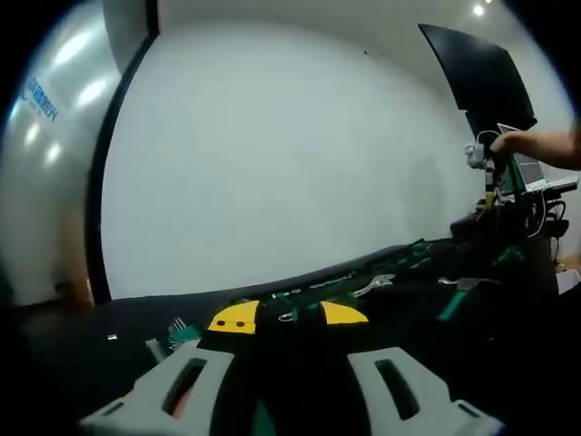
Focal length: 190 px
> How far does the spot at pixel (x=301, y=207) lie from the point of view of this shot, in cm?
68.8 cm
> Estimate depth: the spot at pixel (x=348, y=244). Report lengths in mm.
734 mm
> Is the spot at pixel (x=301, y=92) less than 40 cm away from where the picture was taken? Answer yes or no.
no
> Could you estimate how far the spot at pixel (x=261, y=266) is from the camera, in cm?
61.1 cm
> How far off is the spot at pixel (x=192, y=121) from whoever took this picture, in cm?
59.1 cm
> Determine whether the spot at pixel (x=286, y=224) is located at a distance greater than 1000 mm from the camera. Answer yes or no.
no
